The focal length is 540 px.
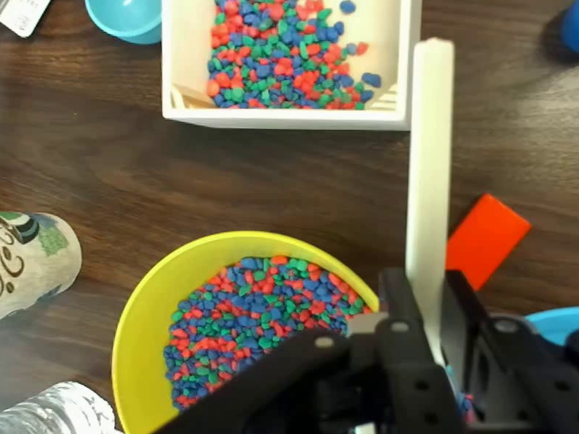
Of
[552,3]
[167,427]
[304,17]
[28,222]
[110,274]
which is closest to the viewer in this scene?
[167,427]

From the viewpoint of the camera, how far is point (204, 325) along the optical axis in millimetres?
341

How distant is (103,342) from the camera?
15.68 inches

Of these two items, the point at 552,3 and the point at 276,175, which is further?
the point at 276,175

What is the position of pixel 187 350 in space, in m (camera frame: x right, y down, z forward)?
(-0.064, 0.084, 0.342)

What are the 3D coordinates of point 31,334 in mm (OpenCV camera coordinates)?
(-193, 89, 417)

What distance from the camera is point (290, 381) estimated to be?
0.105m

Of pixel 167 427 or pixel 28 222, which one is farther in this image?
pixel 28 222

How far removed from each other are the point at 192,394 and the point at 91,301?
0.111 metres

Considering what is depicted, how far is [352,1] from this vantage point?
1.060 feet

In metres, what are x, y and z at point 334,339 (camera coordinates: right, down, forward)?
(0.010, 0.028, 0.120)

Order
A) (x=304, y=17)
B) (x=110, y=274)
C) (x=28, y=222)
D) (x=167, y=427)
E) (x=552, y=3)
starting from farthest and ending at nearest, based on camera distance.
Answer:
(x=110, y=274), (x=28, y=222), (x=304, y=17), (x=552, y=3), (x=167, y=427)

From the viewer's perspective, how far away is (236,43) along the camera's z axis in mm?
335

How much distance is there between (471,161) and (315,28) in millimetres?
122

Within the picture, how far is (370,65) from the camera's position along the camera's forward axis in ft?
1.059

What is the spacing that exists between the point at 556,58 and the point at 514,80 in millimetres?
24

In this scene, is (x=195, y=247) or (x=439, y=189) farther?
(x=195, y=247)

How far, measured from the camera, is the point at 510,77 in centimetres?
30.2

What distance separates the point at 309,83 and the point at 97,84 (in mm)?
155

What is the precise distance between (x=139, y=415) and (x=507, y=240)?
0.236m

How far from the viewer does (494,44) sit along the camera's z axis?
0.997 feet

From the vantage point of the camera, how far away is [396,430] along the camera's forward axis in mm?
85

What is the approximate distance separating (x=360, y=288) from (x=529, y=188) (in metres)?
0.120
